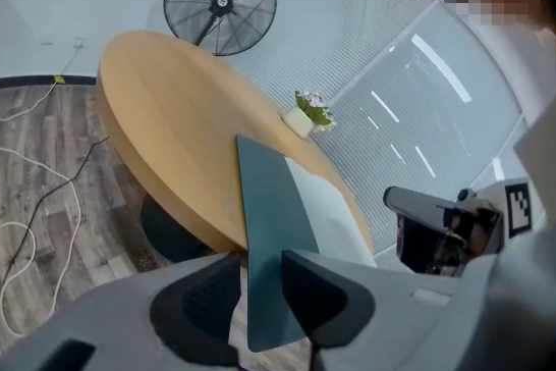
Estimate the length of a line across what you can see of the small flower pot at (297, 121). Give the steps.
Actual size ≈ 10.8 cm
Opposite edges: (288, 112), (309, 132)
Size in the image = sqrt((309 - 288)^2 + (132 - 112)^2) = 29 px
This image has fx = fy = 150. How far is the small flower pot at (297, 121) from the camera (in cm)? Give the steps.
Distance = focal length * actual size / size in the image = 150 * 10.8 / 29 = 55.9 cm
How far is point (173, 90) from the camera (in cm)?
15.6
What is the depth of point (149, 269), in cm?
54.1
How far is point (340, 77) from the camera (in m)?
0.851
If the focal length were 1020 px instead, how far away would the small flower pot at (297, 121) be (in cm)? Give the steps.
Distance = focal length * actual size / size in the image = 1020 * 10.8 / 29 = 379.9 cm
